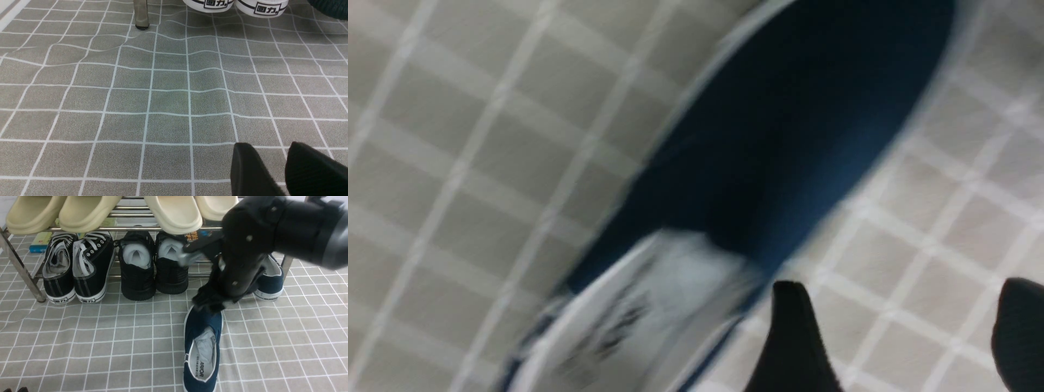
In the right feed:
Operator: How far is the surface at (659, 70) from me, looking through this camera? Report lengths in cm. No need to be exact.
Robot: It's about 24 centimetres away.
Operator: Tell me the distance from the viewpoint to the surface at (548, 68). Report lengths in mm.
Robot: Maybe 238 millimetres.
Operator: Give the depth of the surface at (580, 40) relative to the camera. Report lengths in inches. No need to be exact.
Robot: It's 9 inches away.
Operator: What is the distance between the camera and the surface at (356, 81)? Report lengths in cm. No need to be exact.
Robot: It's about 24 centimetres away.
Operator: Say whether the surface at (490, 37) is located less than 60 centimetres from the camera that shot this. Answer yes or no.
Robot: yes
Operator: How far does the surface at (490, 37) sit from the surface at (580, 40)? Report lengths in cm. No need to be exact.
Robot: Roughly 4 centimetres in a straight line.
